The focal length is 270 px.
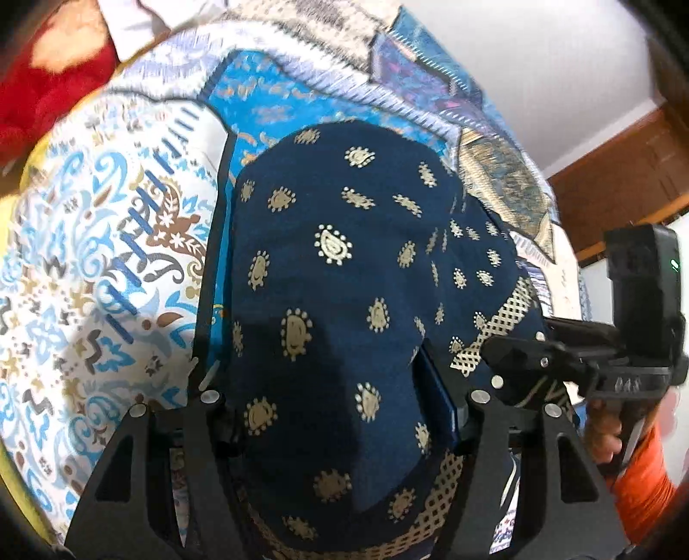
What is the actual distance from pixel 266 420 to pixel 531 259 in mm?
329

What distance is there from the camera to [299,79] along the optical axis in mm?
184

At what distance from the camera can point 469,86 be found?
0.465 m

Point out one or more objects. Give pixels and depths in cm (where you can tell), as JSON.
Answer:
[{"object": "navy garment", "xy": [344, 301], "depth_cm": 7.8}, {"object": "wooden door", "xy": [624, 163]}]

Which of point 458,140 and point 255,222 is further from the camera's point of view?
point 458,140

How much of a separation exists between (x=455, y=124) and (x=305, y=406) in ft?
1.097

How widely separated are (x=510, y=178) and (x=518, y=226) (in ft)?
0.226

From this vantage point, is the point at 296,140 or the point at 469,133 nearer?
the point at 296,140

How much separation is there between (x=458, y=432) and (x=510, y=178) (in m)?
0.337

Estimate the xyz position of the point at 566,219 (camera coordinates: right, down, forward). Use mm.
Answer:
(1795, -478, 1550)

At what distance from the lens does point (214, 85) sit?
0.367 feet

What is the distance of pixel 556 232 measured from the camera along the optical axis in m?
0.341

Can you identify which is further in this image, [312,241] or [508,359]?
[508,359]

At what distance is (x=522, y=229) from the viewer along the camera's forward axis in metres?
0.271

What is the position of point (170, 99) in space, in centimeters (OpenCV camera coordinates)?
(-9.0, -9.1, 9.0)

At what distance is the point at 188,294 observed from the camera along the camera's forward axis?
78 millimetres

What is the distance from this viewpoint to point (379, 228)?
0.311 ft

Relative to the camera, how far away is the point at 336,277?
80mm
